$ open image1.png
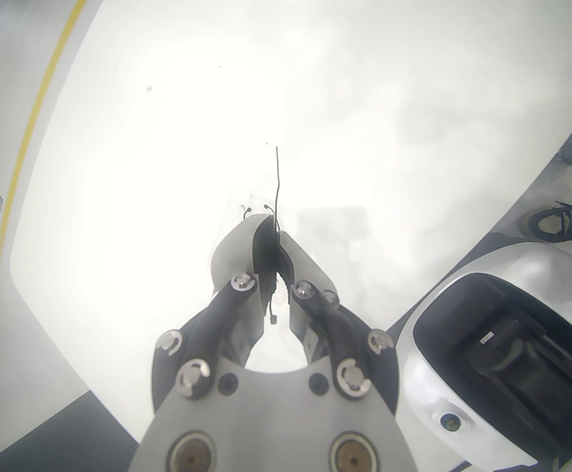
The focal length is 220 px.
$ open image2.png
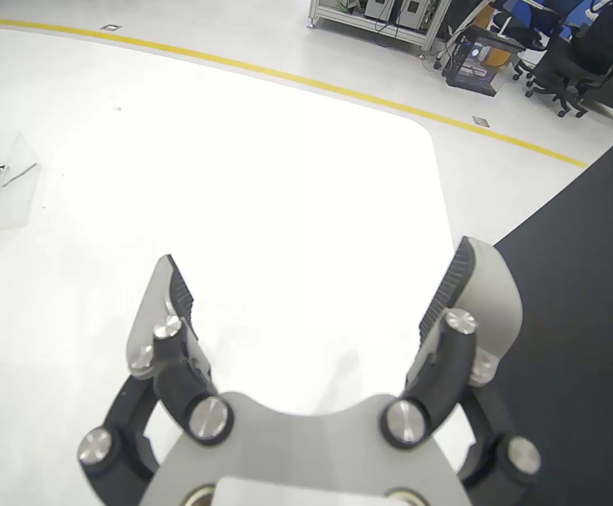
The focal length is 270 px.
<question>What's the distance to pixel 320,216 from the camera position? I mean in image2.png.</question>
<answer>31 centimeters</answer>
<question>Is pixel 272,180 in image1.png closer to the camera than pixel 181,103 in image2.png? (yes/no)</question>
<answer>yes</answer>
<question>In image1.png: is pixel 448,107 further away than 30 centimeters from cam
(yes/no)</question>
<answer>no</answer>
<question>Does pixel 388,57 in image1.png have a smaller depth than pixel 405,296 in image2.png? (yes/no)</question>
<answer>yes</answer>
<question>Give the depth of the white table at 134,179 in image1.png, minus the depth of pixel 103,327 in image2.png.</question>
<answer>9 centimeters</answer>
